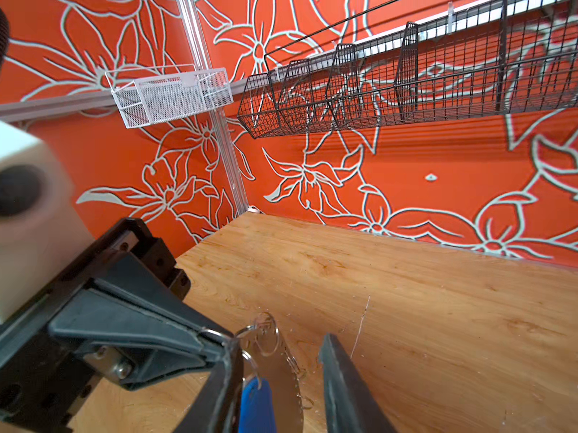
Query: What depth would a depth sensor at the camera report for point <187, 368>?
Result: 12.8 cm.
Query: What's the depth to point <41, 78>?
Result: 49.0 cm.
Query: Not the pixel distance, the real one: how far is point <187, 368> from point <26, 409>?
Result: 6.7 cm.
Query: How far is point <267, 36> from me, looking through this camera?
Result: 59.4 cm.
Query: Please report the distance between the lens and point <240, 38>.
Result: 64.4 cm.
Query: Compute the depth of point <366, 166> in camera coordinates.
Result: 59.8 cm.
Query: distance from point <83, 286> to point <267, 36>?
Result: 65.8 cm.
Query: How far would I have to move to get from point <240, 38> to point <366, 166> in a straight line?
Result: 46.9 cm.
